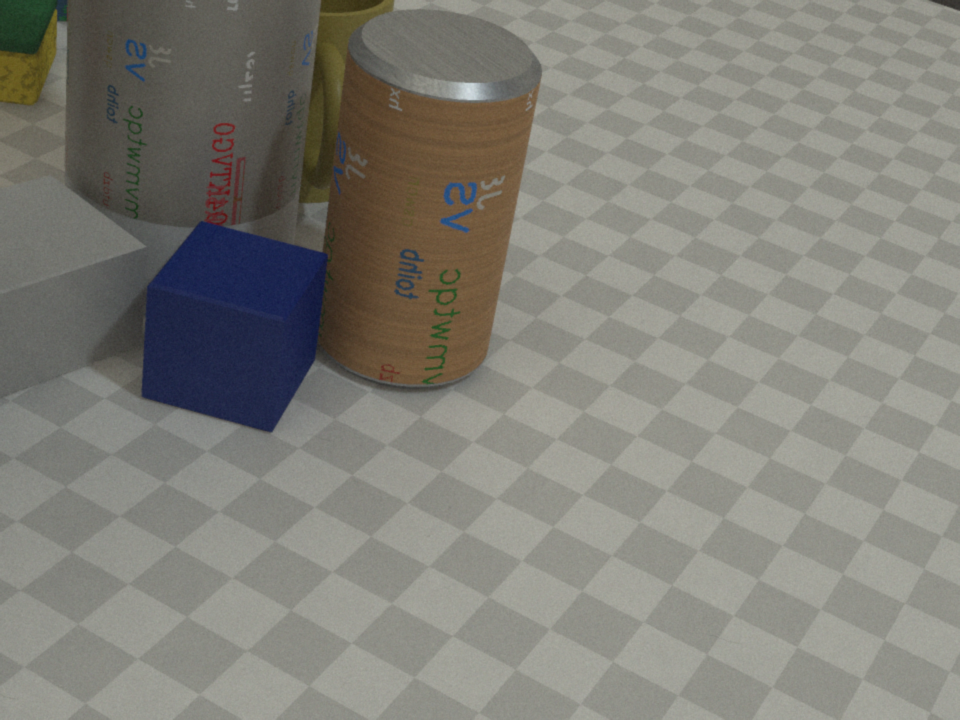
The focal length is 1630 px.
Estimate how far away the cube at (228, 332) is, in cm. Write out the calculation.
Real span ≈ 6.5 cm
Endpoints: (207, 414), (254, 235)
Span in pixels = √((254 − 207)² + (414 − 235)²) = 185 px
Distance from the camera = focal length × real span / span in pixels = 1630 × 6.5 / 185 = 57.3 cm
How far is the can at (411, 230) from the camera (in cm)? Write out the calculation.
Real span ≈ 13.3 cm
Endpoints: (382, 384), (453, 12)
Span in pixels = √((453 − 382)² + (384 − 12)²) = 379 px
Distance from the camera = focal length × real span / span in pixels = 1630 × 13.3 / 379 = 57.2 cm
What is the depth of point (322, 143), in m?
0.639
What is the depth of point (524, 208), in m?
0.718
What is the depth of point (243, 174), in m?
0.578
